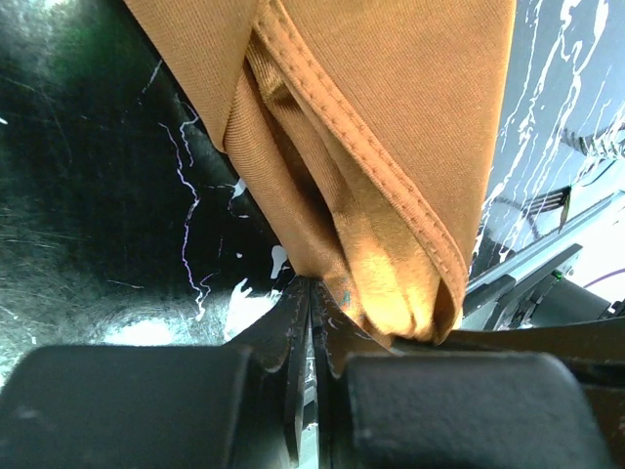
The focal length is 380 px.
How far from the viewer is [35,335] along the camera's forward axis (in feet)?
0.31

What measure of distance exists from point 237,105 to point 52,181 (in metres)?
0.04

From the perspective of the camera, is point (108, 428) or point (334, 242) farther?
point (334, 242)

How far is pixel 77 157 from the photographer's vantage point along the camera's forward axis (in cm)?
8.1

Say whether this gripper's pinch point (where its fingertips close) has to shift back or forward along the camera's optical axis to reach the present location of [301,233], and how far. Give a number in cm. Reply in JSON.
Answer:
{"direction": "back", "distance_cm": 2.6}

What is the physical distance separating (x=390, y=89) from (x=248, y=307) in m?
0.09

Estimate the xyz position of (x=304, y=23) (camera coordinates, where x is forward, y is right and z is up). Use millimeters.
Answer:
(93, -2, 53)

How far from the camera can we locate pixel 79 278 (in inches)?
3.69

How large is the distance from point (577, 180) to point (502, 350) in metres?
0.29

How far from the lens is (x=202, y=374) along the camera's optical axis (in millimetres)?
32

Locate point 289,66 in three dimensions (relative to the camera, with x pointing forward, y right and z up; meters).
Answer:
(0.093, -0.006, 0.042)

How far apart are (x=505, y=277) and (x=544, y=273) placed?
0.256ft

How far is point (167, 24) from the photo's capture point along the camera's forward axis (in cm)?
7.6

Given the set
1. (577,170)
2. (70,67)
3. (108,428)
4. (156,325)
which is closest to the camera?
(108,428)

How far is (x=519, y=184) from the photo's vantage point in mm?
251

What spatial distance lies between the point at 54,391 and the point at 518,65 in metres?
0.21

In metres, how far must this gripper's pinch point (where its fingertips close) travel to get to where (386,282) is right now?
0.04

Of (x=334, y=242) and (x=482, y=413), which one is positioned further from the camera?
(x=334, y=242)

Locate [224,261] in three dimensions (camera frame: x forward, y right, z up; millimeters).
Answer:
(121, -29, -7)

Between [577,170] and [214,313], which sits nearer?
[214,313]

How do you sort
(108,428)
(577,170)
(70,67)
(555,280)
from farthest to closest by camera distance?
1. (555,280)
2. (577,170)
3. (70,67)
4. (108,428)

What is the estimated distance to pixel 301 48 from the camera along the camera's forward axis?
94mm

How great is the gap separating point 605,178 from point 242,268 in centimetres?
43.8

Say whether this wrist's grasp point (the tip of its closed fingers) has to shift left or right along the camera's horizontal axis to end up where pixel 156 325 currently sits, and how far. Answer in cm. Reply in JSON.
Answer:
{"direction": "left", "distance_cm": 4.6}

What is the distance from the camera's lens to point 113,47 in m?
0.07

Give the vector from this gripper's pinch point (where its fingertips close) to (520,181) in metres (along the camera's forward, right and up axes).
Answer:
(0.102, 0.139, 0.057)

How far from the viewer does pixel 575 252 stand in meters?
0.44
